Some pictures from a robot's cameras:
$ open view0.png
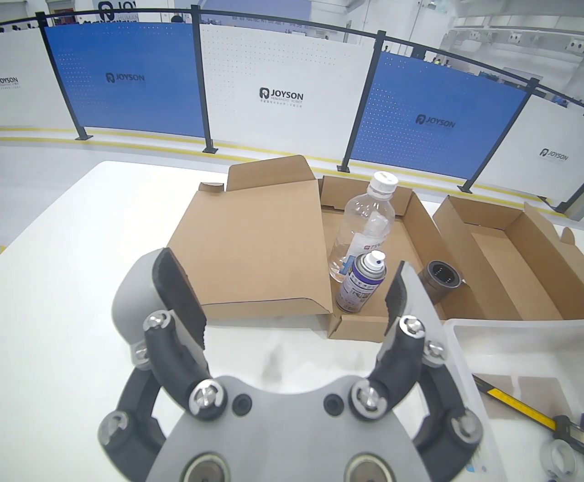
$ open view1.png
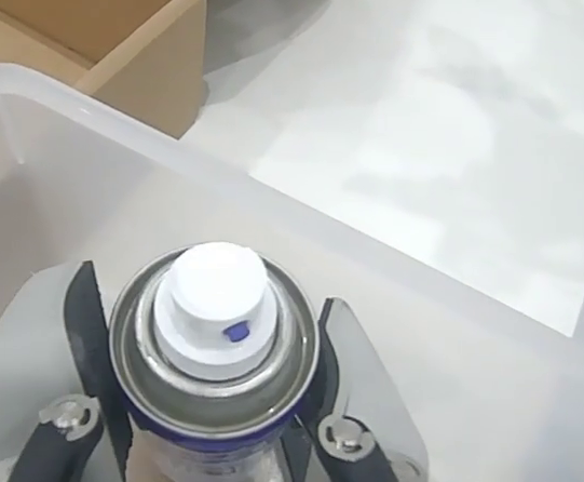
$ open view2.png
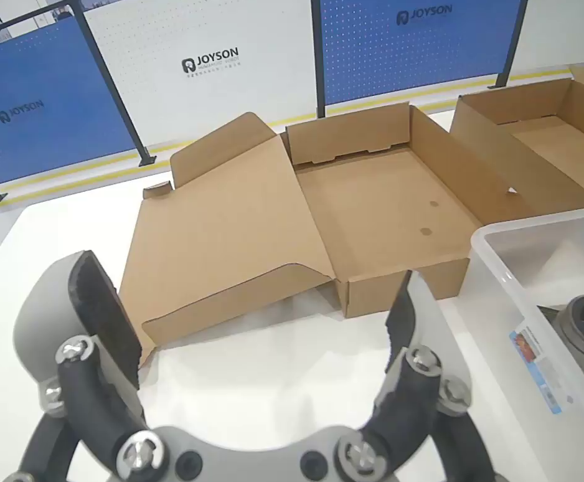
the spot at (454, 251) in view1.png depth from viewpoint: 25.1cm.
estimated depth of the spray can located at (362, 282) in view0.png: 27.4cm.
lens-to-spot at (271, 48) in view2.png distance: 205.2cm.
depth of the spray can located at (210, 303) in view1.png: 8.8cm.
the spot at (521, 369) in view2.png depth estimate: 23.2cm.
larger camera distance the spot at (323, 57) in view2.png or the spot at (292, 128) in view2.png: The spot at (323, 57) in view2.png.
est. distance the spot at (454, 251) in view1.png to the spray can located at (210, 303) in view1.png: 18.5cm.
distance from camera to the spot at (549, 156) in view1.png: 29.6cm.
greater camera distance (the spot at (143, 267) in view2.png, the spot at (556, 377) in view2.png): The spot at (143, 267) in view2.png.
